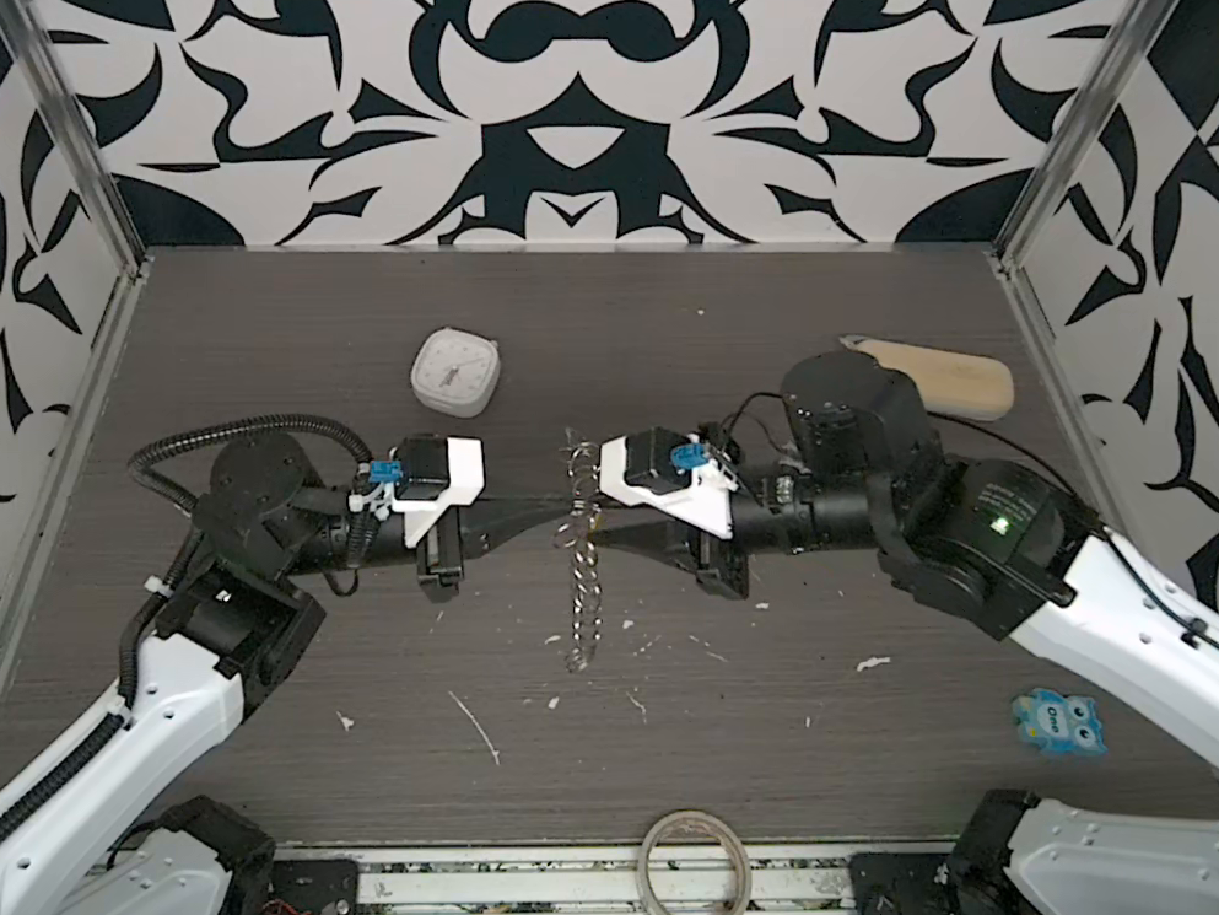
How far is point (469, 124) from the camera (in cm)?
112.5
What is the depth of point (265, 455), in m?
0.546
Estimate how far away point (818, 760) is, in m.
0.843
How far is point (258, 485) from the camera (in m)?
0.536
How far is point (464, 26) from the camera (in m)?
1.030
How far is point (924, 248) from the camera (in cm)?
125.8
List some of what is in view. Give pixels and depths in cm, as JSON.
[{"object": "white square timer", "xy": [454, 371], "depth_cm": 106.8}, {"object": "blue owl toy", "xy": [1072, 727], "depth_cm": 83.3}]
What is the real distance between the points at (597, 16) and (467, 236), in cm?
35.9
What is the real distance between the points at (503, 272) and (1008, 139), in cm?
65.2
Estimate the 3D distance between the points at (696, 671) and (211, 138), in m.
0.826
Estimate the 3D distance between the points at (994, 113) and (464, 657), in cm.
88.1
